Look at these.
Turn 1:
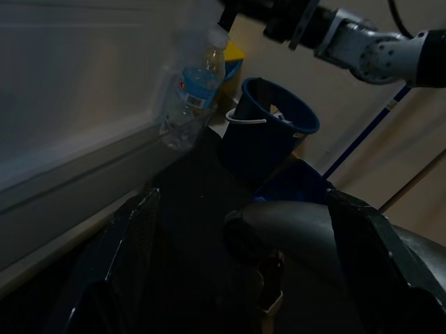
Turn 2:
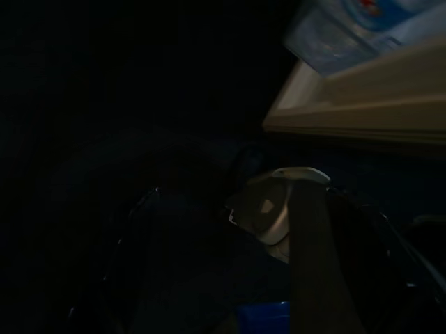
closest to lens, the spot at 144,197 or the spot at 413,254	spot at 413,254
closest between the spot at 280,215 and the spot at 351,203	spot at 351,203
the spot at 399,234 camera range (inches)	3.0
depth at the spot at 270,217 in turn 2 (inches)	11.9
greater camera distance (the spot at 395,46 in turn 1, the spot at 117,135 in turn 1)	spot at 117,135 in turn 1
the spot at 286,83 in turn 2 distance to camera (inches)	23.0
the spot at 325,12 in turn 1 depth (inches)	12.5
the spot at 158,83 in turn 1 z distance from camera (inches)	18.2
